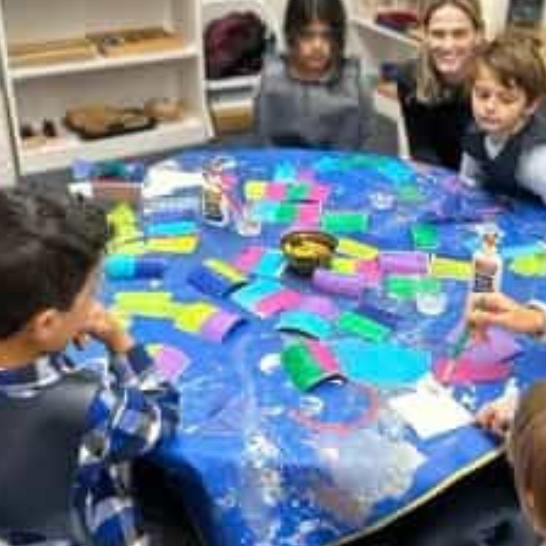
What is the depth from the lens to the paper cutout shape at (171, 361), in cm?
147.4
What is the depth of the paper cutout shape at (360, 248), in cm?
188.3
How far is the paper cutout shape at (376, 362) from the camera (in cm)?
149.1
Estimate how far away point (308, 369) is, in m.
1.45
